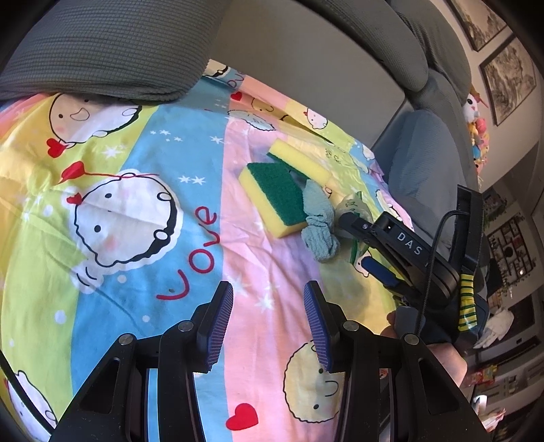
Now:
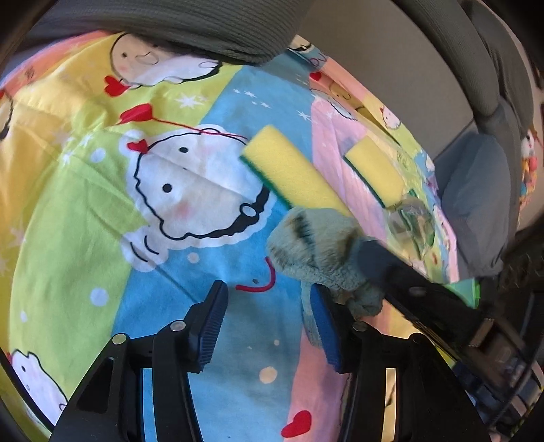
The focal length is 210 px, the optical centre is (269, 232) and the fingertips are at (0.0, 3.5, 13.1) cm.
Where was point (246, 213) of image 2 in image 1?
[159, 237]
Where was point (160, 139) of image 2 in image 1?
[91, 190]
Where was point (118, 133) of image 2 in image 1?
[60, 191]
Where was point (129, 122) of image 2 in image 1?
[67, 180]
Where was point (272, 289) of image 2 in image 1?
[187, 295]
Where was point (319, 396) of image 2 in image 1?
[257, 389]
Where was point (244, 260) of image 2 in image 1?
[161, 275]
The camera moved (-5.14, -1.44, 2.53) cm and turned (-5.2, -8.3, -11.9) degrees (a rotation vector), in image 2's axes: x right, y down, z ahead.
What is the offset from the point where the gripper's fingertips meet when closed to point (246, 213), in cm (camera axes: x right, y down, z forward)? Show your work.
Match in image 1: (159, 237)
Lens distortion: too large to triangulate
Estimated depth ~ 14.8 cm
Right of the camera = (x - centre x) * depth / focal length = (246 - 269) * 14.8 / 210 = -1.6 cm
Down from the camera = (y - centre y) * depth / focal length = (213 - 232) * 14.8 / 210 = -1.3 cm
Offset = (right, down, depth) - fingertips = (-1.6, -1.3, 14.8) - (0.0, 3.5, 13.1) = (-1.6, -4.8, 1.7) cm
If I closed now, would that point be between the fingertips? no
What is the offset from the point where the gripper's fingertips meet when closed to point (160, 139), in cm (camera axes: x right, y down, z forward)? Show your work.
Match in image 1: (91, 190)
Lens distortion: too large to triangulate
Estimated depth ~ 13.3 cm
Right of the camera ~ -8.3 cm
Down from the camera ~ -7.1 cm
Offset = (right, down, depth) - fingertips = (-8.3, -7.1, 13.3) - (0.0, 3.5, 13.1) = (-8.3, -10.6, 0.2) cm
If I closed now, would that point be between the fingertips? no
